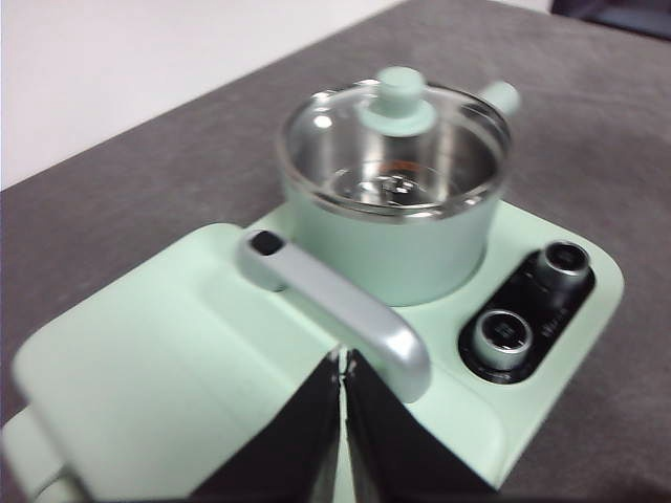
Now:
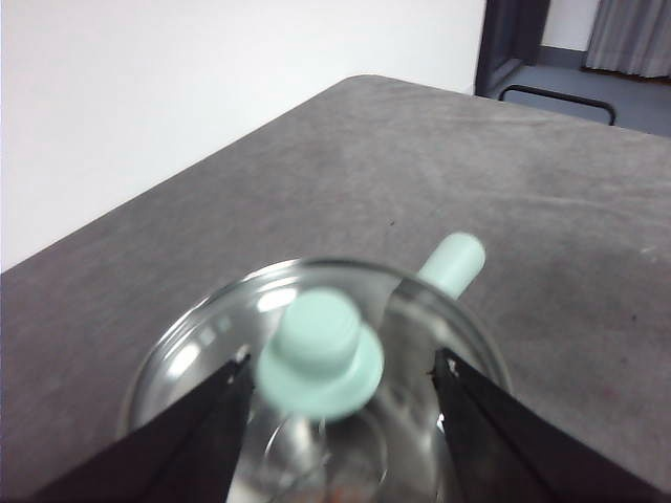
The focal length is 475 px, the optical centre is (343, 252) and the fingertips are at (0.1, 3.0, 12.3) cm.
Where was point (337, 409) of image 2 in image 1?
[402, 133]
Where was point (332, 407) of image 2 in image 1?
[400, 131]
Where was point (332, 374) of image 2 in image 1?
[404, 113]
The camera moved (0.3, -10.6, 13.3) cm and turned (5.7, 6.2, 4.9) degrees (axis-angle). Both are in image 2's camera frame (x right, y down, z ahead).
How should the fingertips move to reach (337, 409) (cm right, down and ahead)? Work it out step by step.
Same point in image 1: (402, 133)
Lens distortion: small
Corrected for the turn = (402, 133) rotated by (-5.7, -6.2, -4.9) degrees = (342, 180)
Disparity in y = 180 - 409 = -229 px
Pixels from centre = 180 - 252 = -72 px
Depth = (focal length * move down - pixels from centre * move ahead) / disparity = (475 * (-10.6) - (-72) * 13.3) / (-229) = (-5035 - (-957.6)) / (-229) = -4077.4 / (-229) = 17.8 cm
Right of the camera = (x - centre x) * depth / focal length = (337 - 343) * 17.8 / 475 = -0.2 cm
Down from the camera = (y - centre y) * depth / focal length = (409 - 252) * 17.8 / 475 = 5.9 cm
From the fingertips = (right, down, depth) - fingertips = (-0.2, 5.9, 17.8) - (0.1, 3.0, 12.3) = (-0.3, 2.9, 5.5) cm
Between the fingers? no
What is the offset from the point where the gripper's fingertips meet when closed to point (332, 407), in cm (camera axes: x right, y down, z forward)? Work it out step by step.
Same point in image 1: (400, 131)
Lens distortion: small
Corrected for the turn = (400, 131) rotated by (-5.7, -6.2, -4.9) degrees = (339, 179)
Disparity in y = 179 - 407 = -228 px
Pixels from centre = 179 - 252 = -73 px
Depth = (focal length * move down - pixels from centre * move ahead) / disparity = (475 * (-10.6) - (-73) * 13.3) / (-228) = (-5035 - (-970.9)) / (-228) = -4064.1 / (-228) = 17.8 cm
Right of the camera = (x - centre x) * depth / focal length = (332 - 343) * 17.8 / 475 = -0.4 cm
Down from the camera = (y - centre y) * depth / focal length = (407 - 252) * 17.8 / 475 = 5.8 cm
From the fingertips = (right, down, depth) - fingertips = (-0.4, 5.8, 17.8) - (0.1, 3.0, 12.3) = (-0.5, 2.8, 5.5) cm
Between the fingers? no
